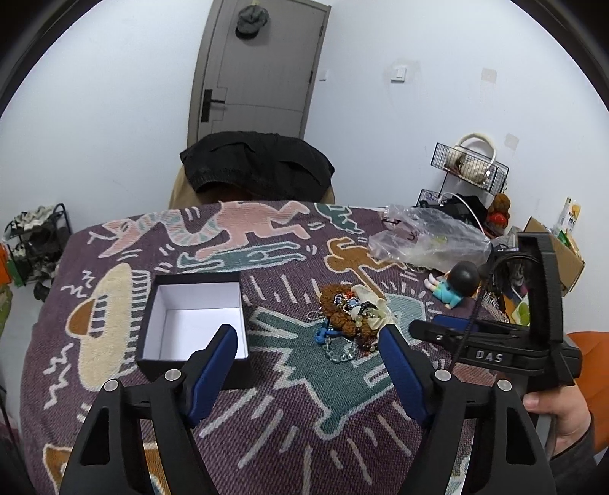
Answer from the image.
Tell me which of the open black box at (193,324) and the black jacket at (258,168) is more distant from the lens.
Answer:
The more distant is the black jacket.
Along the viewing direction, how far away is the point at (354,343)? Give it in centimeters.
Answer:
It's about 27.1 centimeters away.
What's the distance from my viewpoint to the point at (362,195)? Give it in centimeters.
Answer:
I'd estimate 125.3 centimeters.
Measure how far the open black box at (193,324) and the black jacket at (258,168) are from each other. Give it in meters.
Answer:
~0.538 meters
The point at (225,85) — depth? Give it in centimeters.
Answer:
It's about 114.3 centimeters away.
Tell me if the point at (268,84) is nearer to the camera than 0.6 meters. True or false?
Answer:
false
